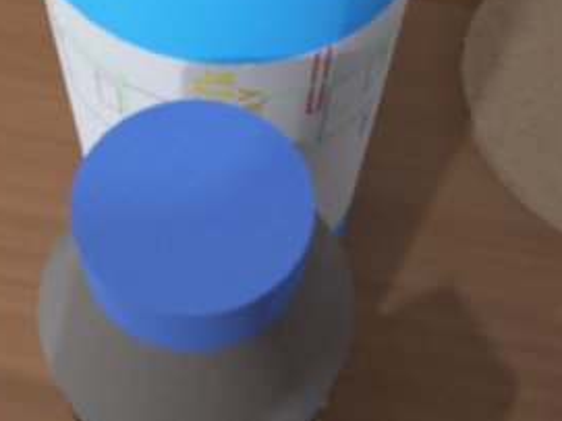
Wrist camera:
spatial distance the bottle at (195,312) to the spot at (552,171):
0.153 m
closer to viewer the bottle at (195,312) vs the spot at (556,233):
the bottle at (195,312)
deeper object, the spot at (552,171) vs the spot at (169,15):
the spot at (552,171)
